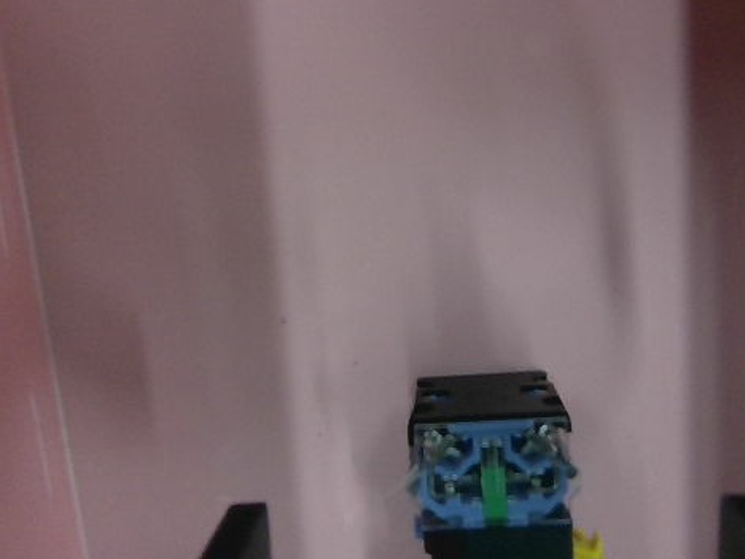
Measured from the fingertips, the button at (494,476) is 0.4 inches away.
